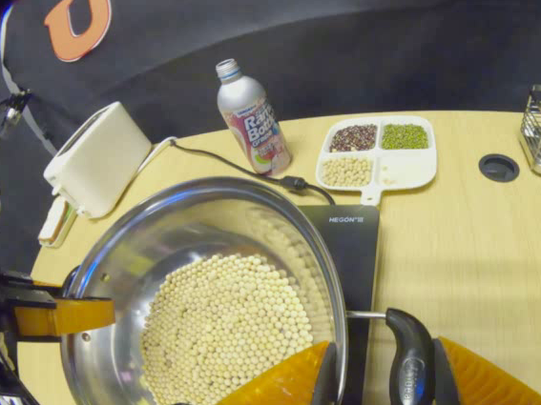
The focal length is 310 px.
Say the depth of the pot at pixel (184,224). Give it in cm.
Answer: Close to 27.3 cm.
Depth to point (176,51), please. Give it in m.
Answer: Approximately 0.563 m.
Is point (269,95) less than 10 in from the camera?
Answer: No
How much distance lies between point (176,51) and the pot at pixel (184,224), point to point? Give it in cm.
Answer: I'd say 49.7 cm.
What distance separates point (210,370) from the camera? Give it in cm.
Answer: I'd estimate 20.8 cm.
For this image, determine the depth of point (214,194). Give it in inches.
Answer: Close to 9.7 in.
